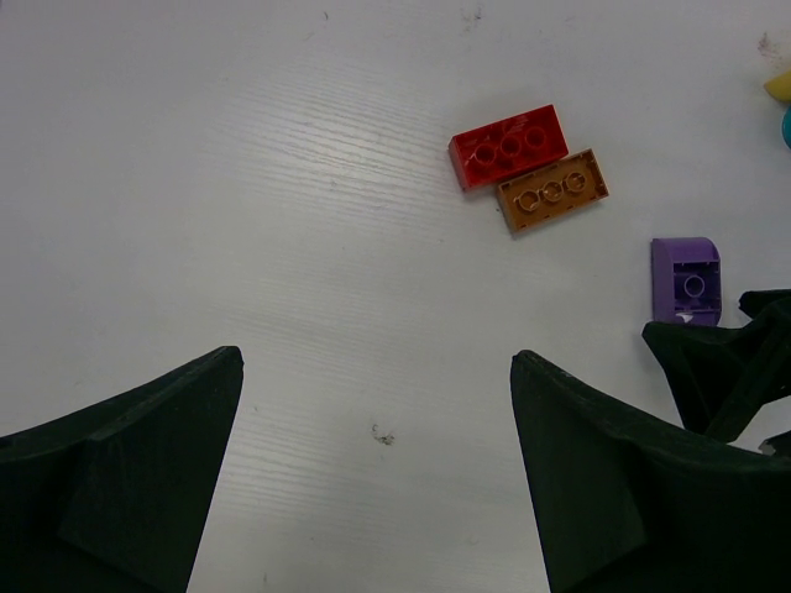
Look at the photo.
[request] Between the red plastic brick located at (492, 153) and the purple brick located at (685, 264), which has the larger pixel column number, counting from the image's left edge: the red plastic brick located at (492, 153) or the purple brick located at (685, 264)?
a: the purple brick b: the red plastic brick
[reply] a
[request] Rotate the picture 90 degrees clockwise. Does the red plastic brick located at (492, 153) end up below or above the purple brick located at (685, 264)?
a: above b: below
[reply] a
[request] Suppose you tipped the photo onto its side so its top edge faced right. Which of the purple brick located at (685, 264) or the red plastic brick located at (492, 153) would sit nearer the left edge?
a: the red plastic brick b: the purple brick
[reply] b
